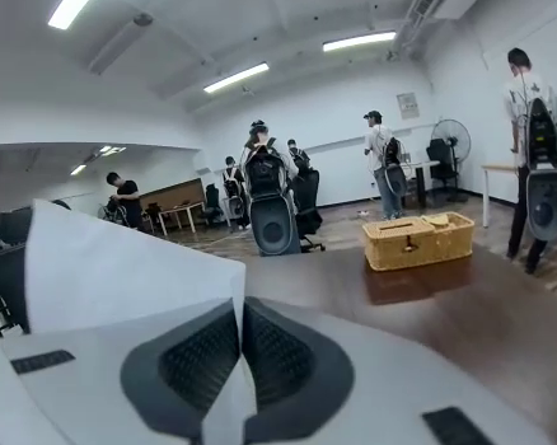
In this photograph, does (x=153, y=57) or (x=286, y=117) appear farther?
(x=286, y=117)

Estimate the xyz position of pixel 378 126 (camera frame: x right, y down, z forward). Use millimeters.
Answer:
(1543, -1393, 2601)

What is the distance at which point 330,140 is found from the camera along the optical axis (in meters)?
4.098

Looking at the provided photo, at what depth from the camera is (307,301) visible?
43.9cm

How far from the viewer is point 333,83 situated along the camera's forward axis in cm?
362.7

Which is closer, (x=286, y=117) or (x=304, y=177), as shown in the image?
(x=304, y=177)

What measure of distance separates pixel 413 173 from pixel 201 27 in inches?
186.33

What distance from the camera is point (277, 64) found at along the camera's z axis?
3.265m

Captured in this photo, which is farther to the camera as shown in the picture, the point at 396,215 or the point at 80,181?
the point at 80,181

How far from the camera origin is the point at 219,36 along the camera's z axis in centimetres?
215.6

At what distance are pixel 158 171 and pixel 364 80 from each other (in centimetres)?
604.1

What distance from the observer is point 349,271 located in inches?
20.55

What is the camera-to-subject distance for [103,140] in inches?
78.87

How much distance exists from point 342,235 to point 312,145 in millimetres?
2378

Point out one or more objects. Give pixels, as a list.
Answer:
- standing fan (452, 143)

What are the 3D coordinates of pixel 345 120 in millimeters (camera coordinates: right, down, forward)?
(1535, -2208, 3886)

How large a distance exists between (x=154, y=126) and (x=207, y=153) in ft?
5.669

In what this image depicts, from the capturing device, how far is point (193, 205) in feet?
15.928
